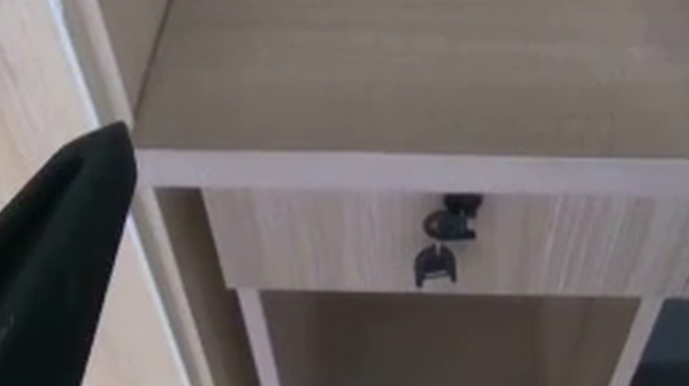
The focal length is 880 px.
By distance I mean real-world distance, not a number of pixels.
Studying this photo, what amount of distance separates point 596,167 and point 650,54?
3.49 inches

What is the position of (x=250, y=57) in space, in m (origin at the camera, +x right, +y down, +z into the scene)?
(-0.051, -0.073, 0.494)

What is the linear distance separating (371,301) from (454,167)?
59.7cm

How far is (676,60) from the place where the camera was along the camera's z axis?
19.01 inches

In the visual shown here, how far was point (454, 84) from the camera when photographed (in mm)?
476

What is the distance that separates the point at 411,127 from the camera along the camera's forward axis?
45.7 centimetres

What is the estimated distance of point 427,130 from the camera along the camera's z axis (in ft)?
1.494

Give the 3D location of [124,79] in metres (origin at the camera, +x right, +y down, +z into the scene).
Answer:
(-0.110, -0.056, 0.451)

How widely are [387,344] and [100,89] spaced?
62.0 cm

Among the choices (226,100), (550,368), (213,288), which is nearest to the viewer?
(226,100)

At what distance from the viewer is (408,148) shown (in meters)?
0.448

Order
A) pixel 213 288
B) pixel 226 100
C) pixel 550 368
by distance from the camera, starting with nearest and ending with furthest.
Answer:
pixel 226 100 < pixel 213 288 < pixel 550 368

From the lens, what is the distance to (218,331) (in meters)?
0.640

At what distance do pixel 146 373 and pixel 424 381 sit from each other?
1.368ft

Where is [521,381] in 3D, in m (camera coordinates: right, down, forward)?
(0.195, 0.211, 0.960)

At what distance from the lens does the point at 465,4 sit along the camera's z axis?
1.698 ft

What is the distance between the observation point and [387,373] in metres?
0.969

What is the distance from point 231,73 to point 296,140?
0.201 ft

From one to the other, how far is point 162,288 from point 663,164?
303 mm

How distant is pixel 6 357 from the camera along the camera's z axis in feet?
0.298

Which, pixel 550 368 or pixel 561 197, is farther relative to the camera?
pixel 550 368

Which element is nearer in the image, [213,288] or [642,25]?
[642,25]
